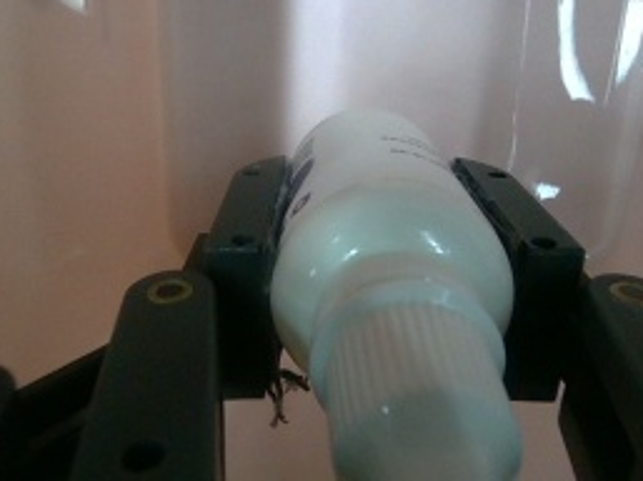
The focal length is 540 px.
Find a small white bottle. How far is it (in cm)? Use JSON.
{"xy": [391, 284], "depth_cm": 6.6}
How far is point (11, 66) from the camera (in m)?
0.152
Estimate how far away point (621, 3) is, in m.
0.148
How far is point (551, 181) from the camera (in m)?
0.165
